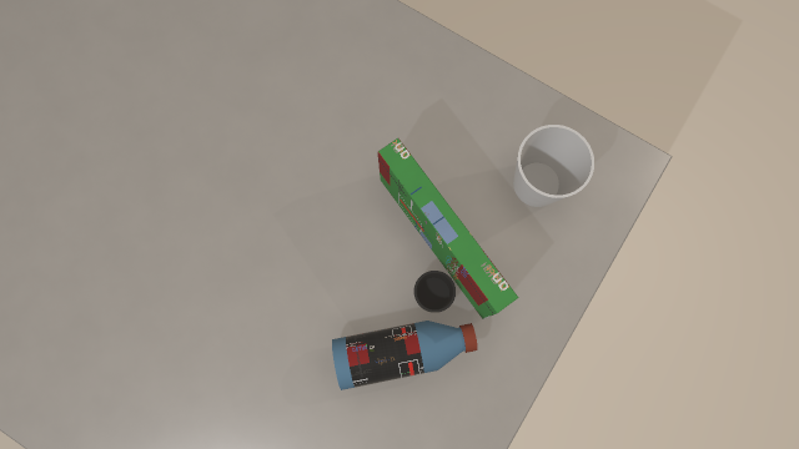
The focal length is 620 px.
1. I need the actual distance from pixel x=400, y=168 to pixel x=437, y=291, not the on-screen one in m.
0.161 m
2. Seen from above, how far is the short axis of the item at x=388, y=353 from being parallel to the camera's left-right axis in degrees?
78 degrees
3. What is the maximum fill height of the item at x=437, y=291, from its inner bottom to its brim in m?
0.026 m
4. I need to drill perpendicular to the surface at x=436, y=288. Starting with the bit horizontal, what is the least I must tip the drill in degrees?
90 degrees
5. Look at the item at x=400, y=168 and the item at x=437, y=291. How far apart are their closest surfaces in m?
0.005 m
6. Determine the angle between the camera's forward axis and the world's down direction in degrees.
12 degrees
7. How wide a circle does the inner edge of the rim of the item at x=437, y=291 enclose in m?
0.041 m
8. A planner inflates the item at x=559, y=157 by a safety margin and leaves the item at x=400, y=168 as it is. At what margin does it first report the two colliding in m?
0.083 m
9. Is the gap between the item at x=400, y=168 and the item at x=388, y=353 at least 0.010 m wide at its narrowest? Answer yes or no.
yes
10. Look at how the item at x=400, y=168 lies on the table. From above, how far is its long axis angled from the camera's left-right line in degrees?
54 degrees
